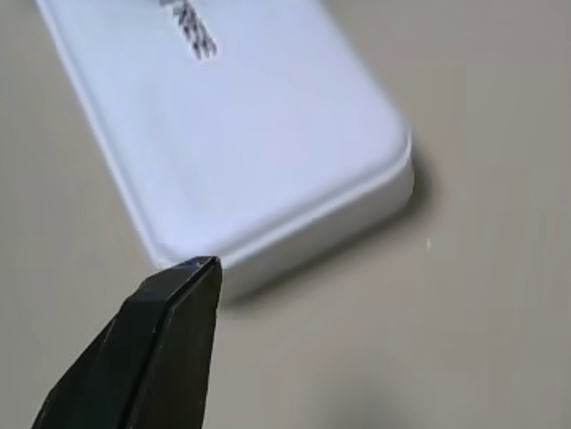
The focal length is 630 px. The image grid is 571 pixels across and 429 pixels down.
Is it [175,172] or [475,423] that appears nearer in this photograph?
[475,423]

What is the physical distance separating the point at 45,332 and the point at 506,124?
0.544ft

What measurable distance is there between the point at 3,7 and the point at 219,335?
0.177 meters

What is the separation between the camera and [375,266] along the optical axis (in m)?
0.195

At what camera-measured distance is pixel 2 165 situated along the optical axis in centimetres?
24.2

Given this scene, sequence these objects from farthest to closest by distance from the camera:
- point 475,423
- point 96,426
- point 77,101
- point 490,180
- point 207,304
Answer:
1. point 77,101
2. point 490,180
3. point 475,423
4. point 207,304
5. point 96,426

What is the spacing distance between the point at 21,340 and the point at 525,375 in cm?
15.7

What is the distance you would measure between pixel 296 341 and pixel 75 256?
0.271ft

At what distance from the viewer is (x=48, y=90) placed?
0.834ft

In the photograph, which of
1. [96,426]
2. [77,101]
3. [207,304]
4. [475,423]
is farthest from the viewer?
[77,101]

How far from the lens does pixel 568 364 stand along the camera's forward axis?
17.0 centimetres

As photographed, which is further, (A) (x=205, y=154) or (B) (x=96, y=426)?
(A) (x=205, y=154)

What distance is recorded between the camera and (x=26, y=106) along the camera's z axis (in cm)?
25.3

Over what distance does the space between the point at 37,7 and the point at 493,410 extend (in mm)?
238

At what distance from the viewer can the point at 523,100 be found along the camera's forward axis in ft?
0.691

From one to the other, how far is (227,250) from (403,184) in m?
0.057

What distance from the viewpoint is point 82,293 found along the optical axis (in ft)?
0.696

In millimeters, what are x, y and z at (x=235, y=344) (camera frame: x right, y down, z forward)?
(-15, 40, 193)

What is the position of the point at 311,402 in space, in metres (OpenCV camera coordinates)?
(0.007, 0.054, 0.181)

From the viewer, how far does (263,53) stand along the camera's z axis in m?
0.214

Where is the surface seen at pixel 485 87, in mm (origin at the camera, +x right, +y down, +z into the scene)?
(70, -44, 215)

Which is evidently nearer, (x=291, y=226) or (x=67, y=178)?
(x=291, y=226)

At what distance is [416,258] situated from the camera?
0.635 ft
